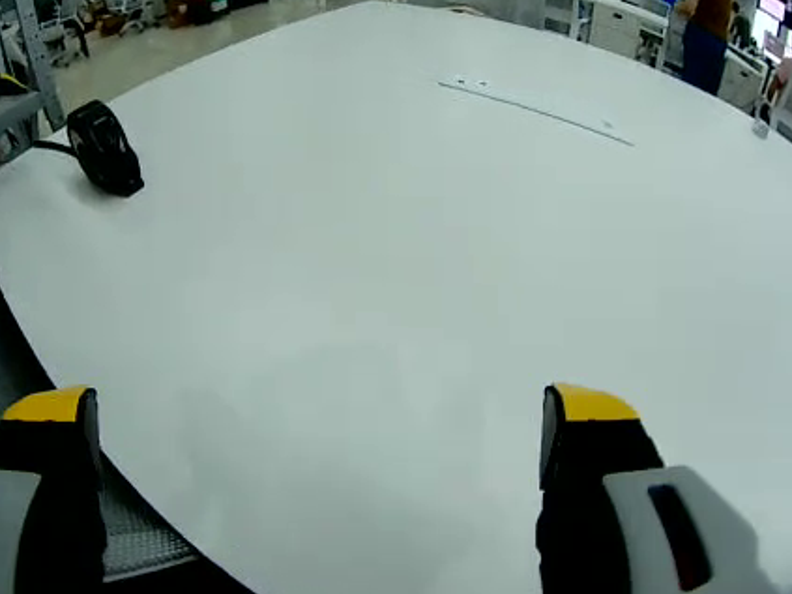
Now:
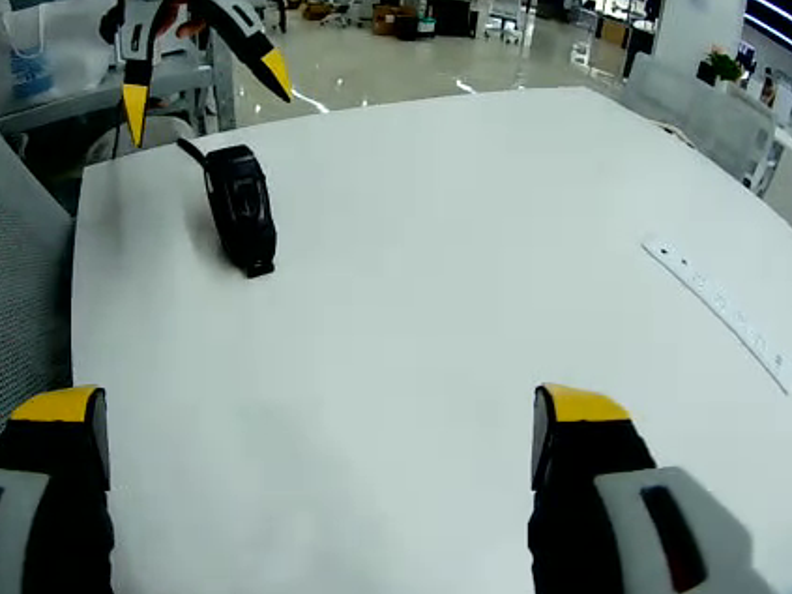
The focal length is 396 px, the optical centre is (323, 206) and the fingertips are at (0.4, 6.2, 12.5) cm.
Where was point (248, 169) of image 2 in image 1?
[103, 112]
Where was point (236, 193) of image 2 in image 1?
[98, 129]
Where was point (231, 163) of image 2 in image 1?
[89, 113]
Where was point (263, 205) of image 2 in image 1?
[120, 136]
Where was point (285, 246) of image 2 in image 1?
[147, 170]
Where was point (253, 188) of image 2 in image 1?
[110, 122]
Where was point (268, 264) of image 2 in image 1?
[138, 180]
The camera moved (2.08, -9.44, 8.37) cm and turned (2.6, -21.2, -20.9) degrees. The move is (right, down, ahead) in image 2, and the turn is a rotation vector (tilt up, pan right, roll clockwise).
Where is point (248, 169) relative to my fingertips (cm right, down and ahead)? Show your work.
Match in image 1: (103, 112)
Lens distortion: too large to triangulate
Depth ≈ 31.4 cm
Right of the camera ≈ -6.1 cm
Down from the camera ≈ -3.0 cm
From the fingertips = (right, down, depth) - fingertips = (-6.1, -3.0, 31.4) - (0.4, 6.2, 12.5) = (-6.5, -9.2, 18.9) cm
Between the fingers? no
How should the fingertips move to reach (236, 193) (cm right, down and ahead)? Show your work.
Match in image 1: (98, 129)
Lens distortion: too large to triangulate
Depth ≈ 30.9 cm
Right of the camera = (x - centre x) * depth / focal length = (236 - 323) * 30.9 / 396 = -6.8 cm
Down from the camera = (y - centre y) * depth / focal length = (193 - 206) * 30.9 / 396 = -1.0 cm
From the fingertips = (right, down, depth) - fingertips = (-6.8, -1.0, 30.9) - (0.4, 6.2, 12.5) = (-7.2, -7.2, 18.4) cm
Between the fingers? no
